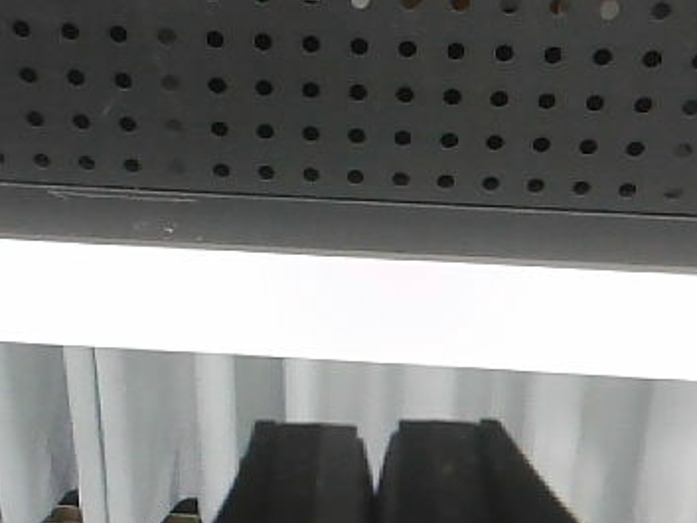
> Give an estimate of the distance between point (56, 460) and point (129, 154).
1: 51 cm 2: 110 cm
2
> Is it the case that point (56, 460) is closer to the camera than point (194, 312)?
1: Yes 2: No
2
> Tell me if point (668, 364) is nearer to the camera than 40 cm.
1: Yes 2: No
1
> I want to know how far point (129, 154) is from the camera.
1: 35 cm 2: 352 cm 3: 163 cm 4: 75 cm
1
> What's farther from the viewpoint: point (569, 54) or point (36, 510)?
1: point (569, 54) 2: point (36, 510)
2
